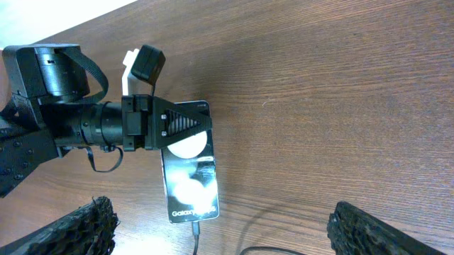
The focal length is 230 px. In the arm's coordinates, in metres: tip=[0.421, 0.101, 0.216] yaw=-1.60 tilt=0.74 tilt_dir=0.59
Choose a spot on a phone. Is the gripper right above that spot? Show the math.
Phone: pixel (188, 159)
Going straight down, the gripper lands at: (307, 179)
Offset right in the image ≈ -0.159 m
Offset up in the image ≈ 0.024 m
Image right, in the arm's axes = (cos(yaw), sin(yaw)) = (cos(-1.60), sin(-1.60)) = (-0.029, -1.000)
Image up, in the arm's axes = (-sin(yaw), cos(yaw)) = (1.000, -0.029)
Move = offset right × image right + offset up × image up = -0.159 × (-0.029, -1.000) + 0.024 × (1.000, -0.029) = (0.029, 0.158) m
Target = tip + move = (0.421, 0.101) + (0.029, 0.158) = (0.450, 0.259) m
Length of the move = √(0.029² + 0.158²) = 0.161 m
Lined up (within 0.02 m)? 0.161 ≥ 0.02, so no
